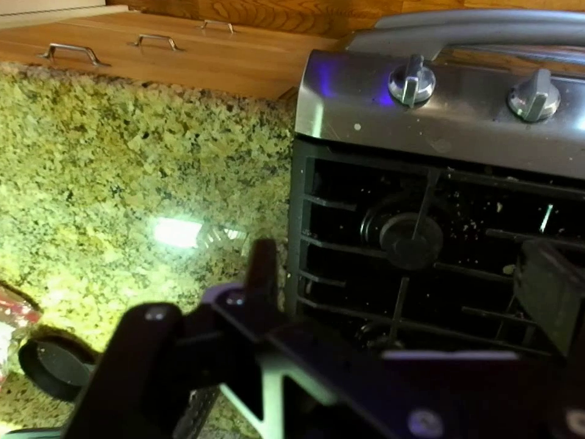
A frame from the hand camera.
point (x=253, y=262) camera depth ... 140 mm
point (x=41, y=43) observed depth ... 781 mm
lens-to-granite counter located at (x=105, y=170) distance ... 651 mm
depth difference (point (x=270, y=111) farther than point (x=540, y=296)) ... 400 mm
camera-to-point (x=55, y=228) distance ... 733 mm
